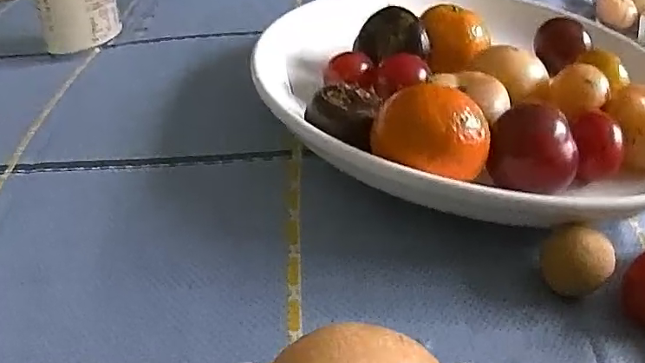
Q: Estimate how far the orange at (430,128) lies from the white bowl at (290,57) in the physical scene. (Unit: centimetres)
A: About 12.9cm, straight-line.
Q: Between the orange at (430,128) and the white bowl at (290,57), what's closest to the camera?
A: The nearer one is the orange.
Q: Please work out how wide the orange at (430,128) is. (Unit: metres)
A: About 0.043m.
